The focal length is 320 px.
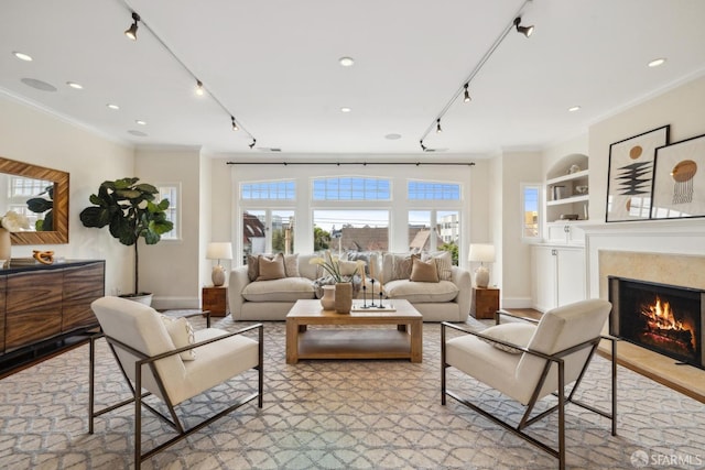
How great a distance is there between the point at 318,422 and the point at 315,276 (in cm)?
314

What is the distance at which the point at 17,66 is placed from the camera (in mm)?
2861

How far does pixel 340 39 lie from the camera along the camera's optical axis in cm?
245

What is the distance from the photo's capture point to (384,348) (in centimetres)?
323

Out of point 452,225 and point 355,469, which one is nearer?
point 355,469

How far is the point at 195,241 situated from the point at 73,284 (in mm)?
1961

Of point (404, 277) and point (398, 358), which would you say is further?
point (404, 277)

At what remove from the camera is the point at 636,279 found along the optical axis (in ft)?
11.5

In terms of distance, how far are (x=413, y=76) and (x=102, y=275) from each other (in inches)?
167

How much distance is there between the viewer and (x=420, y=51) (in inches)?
103

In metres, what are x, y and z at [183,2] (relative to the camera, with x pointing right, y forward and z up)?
(-1.08, 2.06, 1.48)

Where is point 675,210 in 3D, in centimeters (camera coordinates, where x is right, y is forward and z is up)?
(304, 304, 23)

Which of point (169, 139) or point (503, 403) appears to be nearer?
point (503, 403)

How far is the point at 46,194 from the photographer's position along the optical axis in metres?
3.86

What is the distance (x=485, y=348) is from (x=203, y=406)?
2007 mm

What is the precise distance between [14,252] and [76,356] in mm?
1361

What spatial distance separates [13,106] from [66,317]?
7.69 feet

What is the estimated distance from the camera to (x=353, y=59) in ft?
9.00

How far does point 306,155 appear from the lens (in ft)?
19.6

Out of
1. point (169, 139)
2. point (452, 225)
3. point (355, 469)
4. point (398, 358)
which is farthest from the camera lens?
point (452, 225)

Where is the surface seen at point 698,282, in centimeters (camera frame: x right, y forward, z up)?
(312, 291, -43)

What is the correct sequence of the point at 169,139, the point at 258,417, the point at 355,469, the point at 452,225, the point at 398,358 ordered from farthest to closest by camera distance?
the point at 452,225 → the point at 169,139 → the point at 398,358 → the point at 258,417 → the point at 355,469

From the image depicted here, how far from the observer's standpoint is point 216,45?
2533mm
